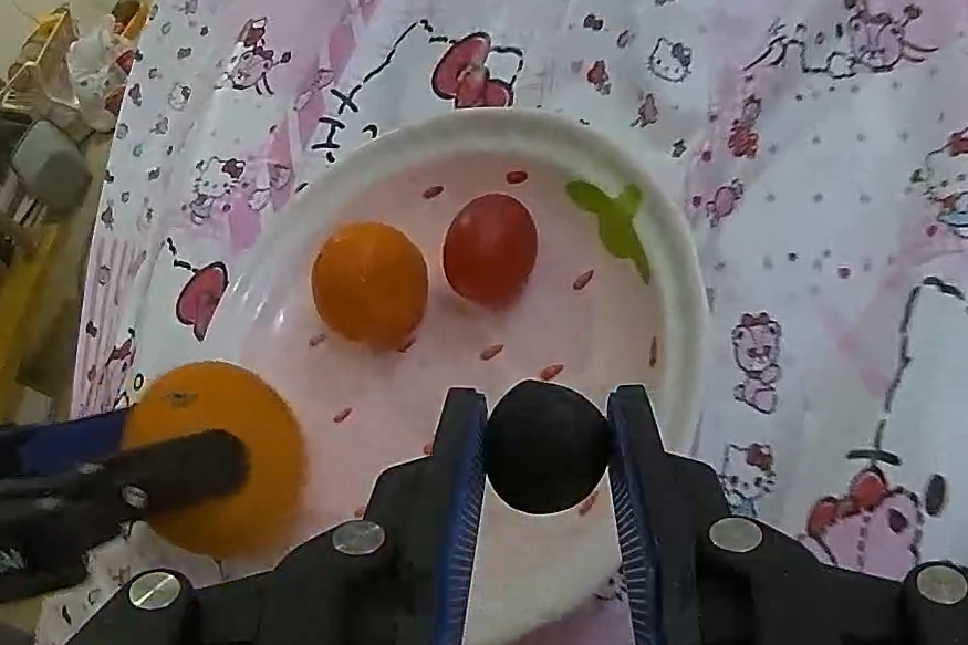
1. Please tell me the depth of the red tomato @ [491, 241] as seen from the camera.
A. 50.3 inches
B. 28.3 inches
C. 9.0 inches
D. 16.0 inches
C
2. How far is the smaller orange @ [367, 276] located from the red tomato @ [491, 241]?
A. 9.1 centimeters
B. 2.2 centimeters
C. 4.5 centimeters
C
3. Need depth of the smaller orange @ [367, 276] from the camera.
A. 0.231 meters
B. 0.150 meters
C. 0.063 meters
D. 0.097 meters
A
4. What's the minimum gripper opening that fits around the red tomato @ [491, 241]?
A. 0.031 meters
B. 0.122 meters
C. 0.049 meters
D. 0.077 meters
A
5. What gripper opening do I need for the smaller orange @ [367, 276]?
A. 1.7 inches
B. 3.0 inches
A
